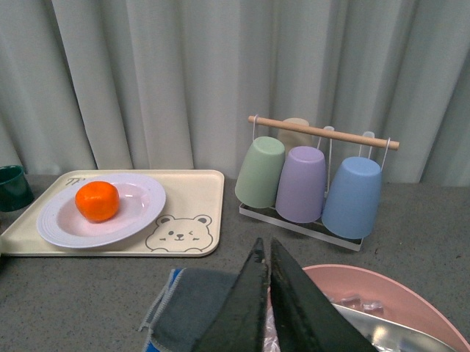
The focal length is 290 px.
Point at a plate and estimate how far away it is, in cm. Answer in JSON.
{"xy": [61, 224], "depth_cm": 51.4}
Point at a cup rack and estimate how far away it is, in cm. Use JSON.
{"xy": [316, 229], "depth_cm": 50.9}
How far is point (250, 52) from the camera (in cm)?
54.6
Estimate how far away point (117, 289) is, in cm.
42.3
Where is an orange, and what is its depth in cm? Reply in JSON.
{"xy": [97, 199], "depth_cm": 51.6}
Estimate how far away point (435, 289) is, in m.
0.421
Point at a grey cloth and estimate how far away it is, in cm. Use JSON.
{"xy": [188, 303], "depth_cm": 38.4}
